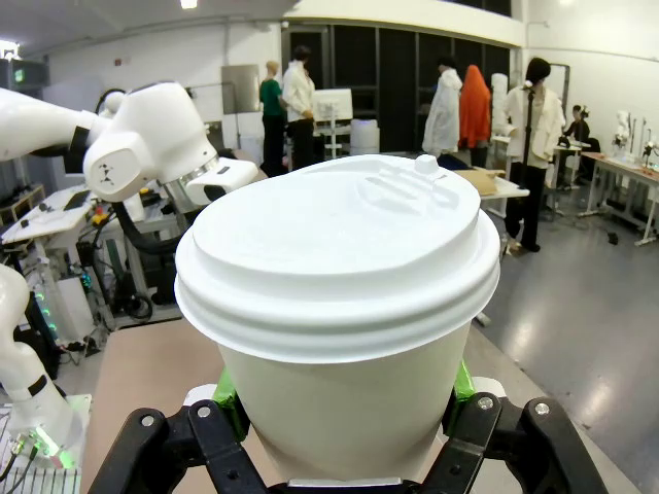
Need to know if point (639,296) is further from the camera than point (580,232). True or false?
False
